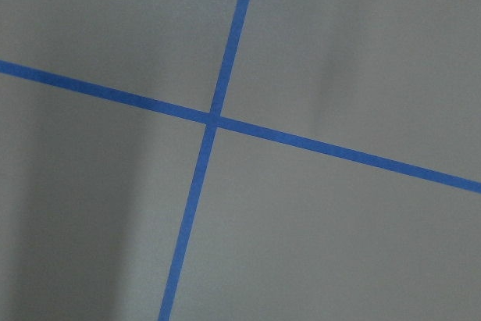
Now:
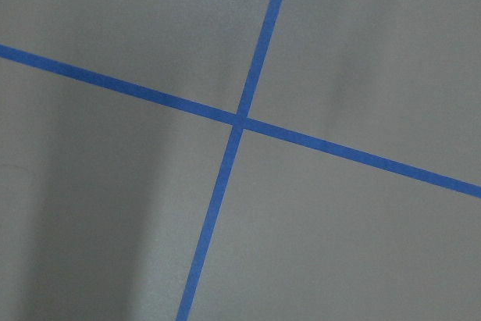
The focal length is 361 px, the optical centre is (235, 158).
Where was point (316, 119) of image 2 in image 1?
[287, 115]
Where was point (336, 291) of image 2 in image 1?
[314, 280]
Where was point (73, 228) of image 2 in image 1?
[54, 230]
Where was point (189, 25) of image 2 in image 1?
[159, 28]
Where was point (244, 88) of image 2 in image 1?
[216, 88]
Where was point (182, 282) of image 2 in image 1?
[163, 278]
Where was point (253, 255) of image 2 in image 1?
[231, 248]
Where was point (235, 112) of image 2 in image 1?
[208, 111]
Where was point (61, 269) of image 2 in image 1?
[44, 271]
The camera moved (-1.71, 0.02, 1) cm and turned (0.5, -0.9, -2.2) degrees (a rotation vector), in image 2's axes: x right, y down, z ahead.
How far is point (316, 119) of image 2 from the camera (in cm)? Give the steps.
Match in image 1: (287, 115)
Lens distortion: small
Corrected for the turn = (287, 115) rotated by (-0.5, 0.9, 2.2) degrees = (294, 120)
Parallax in x = 294 - 316 = -22 px
Pixels from centre = 294 - 235 = 59 px
Depth = (focal length * move right - pixels from centre * move ahead) / parallax = (361 * (-1.71) - 59 * 1) / (-22) = (-617.31 - 59) / (-22) = -676.31 / (-22) = 30.7 cm
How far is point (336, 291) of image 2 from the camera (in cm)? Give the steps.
Match in image 1: (314, 280)
Lens distortion: small
Corrected for the turn = (314, 280) rotated by (-0.5, 0.9, 2.2) degrees = (315, 287)
Parallax in x = 315 - 336 = -21 px
Pixels from centre = 315 - 235 = 80 px
Depth = (focal length * move right - pixels from centre * move ahead) / parallax = (361 * (-1.71) - 80 * 1) / (-21) = (-617.31 - 80) / (-21) = -697.31 / (-21) = 33.2 cm
